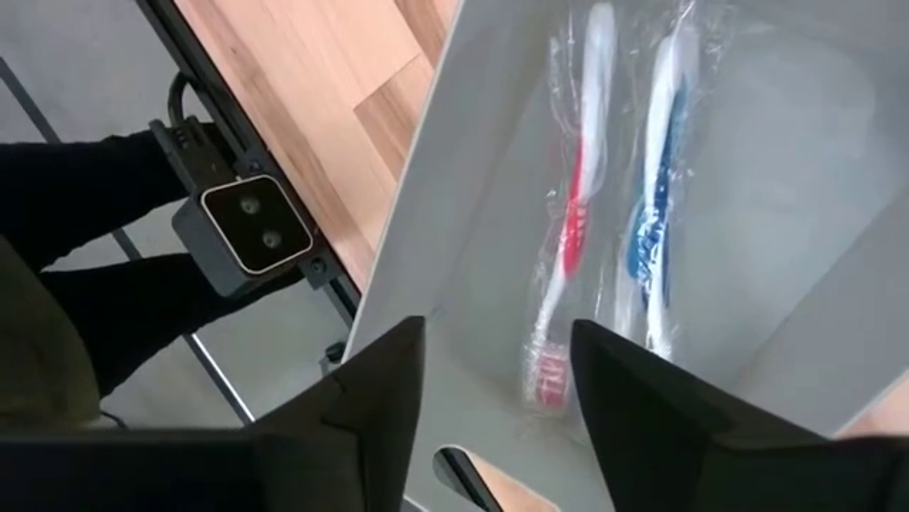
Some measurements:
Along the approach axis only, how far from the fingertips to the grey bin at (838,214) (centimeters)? 5.6 cm
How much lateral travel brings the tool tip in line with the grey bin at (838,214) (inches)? right by 4.7 in
